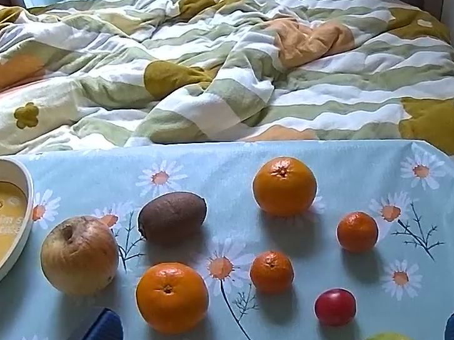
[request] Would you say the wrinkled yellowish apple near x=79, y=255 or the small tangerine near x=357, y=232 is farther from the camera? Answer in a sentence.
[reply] The small tangerine, it's more distant.
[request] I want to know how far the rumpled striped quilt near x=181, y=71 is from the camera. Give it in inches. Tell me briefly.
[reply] Estimated at 30.6 inches.
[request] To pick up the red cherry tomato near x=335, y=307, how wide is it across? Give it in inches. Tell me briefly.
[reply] Roughly 1.3 inches.
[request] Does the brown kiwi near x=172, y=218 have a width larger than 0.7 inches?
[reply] yep
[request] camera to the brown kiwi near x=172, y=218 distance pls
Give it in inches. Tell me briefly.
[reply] 13.2 inches or so.
